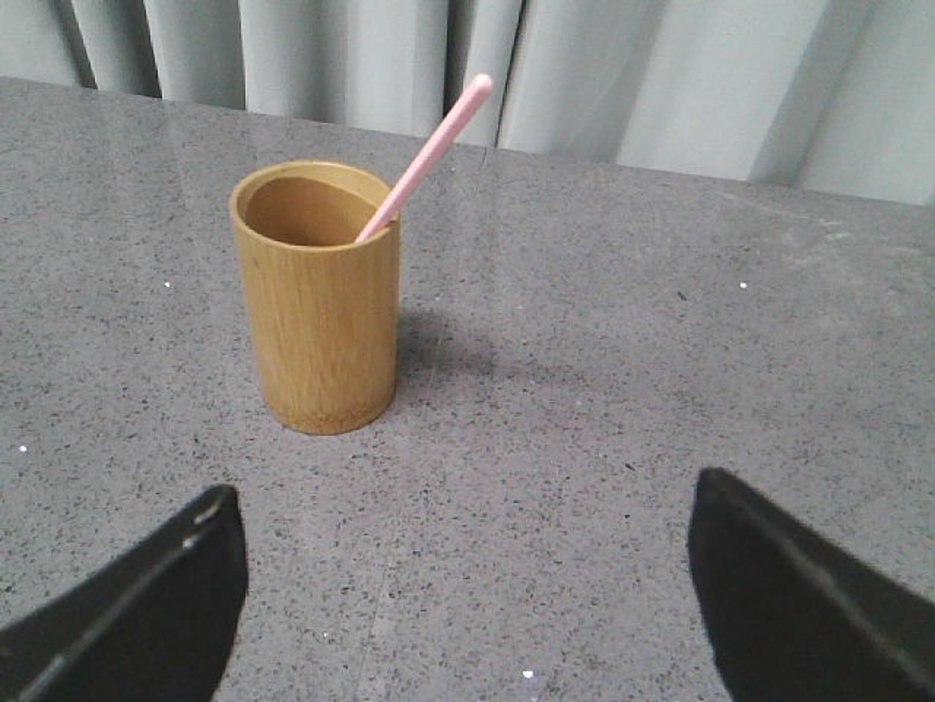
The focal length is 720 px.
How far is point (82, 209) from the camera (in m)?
0.546
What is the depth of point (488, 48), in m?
0.624
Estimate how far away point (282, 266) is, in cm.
32.5
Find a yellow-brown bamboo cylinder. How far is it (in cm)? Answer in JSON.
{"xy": [319, 291], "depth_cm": 33.3}
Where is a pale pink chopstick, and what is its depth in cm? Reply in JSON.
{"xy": [475, 94], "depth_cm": 27.2}
